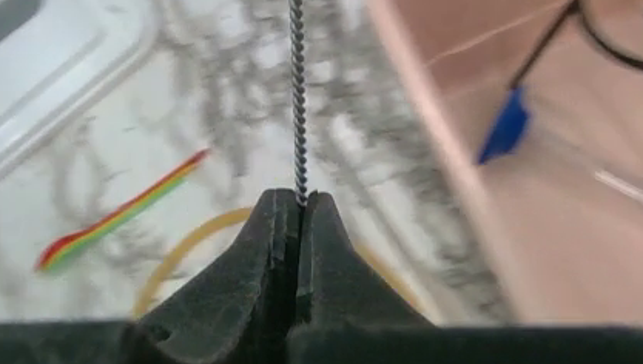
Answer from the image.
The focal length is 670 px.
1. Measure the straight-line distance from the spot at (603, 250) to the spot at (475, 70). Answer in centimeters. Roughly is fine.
14 centimeters
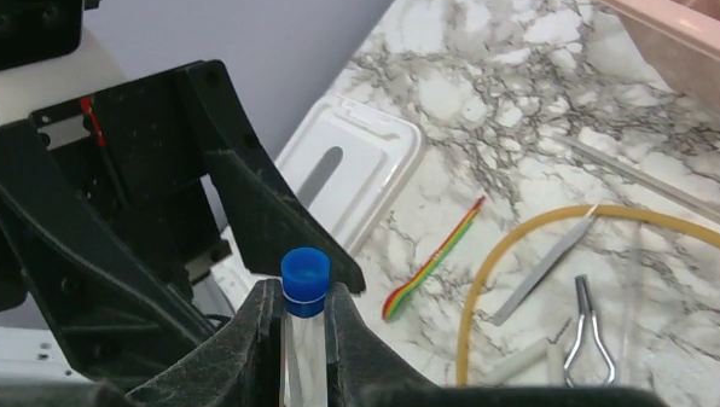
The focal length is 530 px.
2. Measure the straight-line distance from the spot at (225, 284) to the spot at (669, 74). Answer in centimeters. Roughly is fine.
53 centimeters
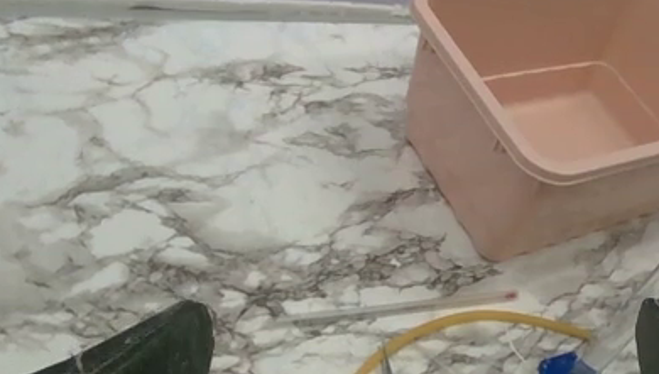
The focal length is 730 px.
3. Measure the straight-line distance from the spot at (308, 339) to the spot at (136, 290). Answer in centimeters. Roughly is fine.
12 centimeters
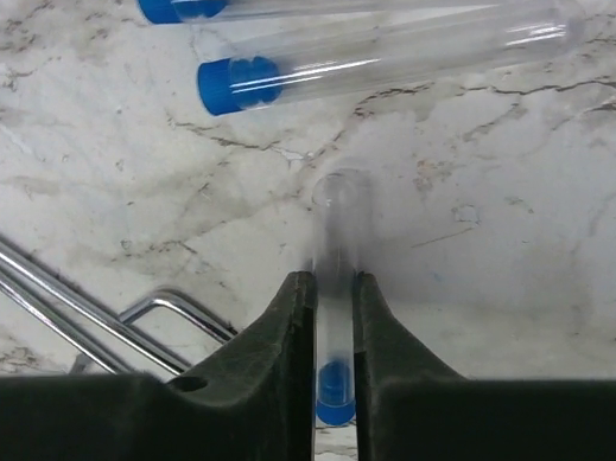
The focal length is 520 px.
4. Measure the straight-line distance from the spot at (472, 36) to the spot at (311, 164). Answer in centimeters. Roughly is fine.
5 centimeters
